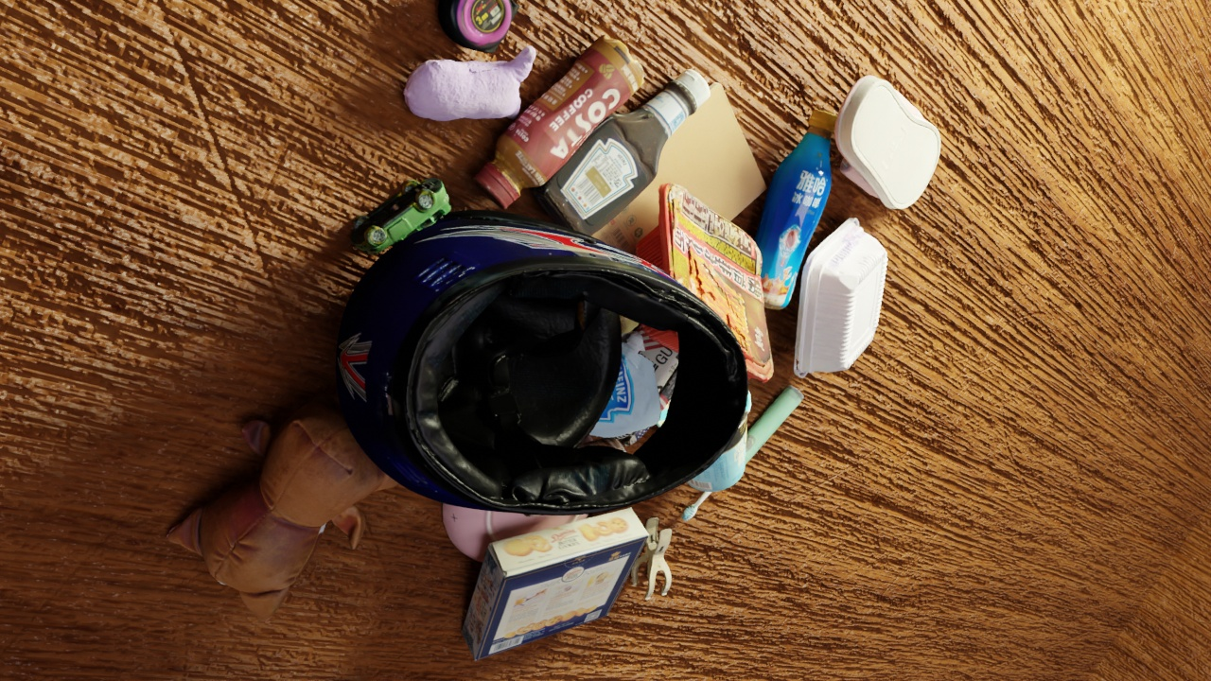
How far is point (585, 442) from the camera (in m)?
0.874
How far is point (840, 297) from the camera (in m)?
1.005
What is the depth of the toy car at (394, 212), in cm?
74.1
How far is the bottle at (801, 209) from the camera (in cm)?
95.9
